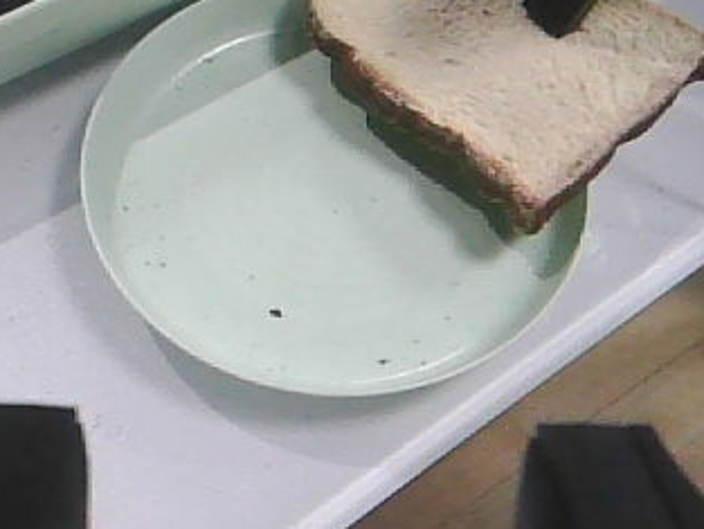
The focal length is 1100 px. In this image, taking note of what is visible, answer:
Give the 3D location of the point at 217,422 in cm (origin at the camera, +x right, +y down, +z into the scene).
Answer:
(-4.5, 5.3, 36.9)

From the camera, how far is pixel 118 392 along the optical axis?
1.220ft

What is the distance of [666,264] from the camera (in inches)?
16.24

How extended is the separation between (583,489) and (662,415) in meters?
1.169

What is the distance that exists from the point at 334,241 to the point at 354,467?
0.083m

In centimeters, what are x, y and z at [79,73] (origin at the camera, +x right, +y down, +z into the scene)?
(-10.9, -7.7, 43.7)

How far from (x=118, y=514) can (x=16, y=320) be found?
79mm

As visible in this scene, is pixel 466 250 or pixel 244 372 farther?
pixel 466 250

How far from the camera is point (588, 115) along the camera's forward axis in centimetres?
39.3

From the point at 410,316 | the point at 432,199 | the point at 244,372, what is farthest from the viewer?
the point at 432,199

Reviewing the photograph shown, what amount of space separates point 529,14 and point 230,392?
7.10 inches

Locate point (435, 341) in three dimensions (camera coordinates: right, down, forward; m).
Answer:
(0.029, 0.026, 0.383)

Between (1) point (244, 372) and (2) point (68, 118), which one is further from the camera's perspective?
(2) point (68, 118)

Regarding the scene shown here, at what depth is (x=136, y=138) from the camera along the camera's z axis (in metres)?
0.416

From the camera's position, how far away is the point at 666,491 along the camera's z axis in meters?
0.100

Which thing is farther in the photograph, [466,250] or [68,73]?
[68,73]

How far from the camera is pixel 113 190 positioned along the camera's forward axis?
402mm

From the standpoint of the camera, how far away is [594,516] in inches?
3.77

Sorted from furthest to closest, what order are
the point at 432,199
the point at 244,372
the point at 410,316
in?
the point at 432,199 → the point at 410,316 → the point at 244,372

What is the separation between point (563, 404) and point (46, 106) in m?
0.893

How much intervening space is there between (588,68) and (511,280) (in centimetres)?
8.3

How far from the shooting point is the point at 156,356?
0.379 metres

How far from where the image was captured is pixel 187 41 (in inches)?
16.96
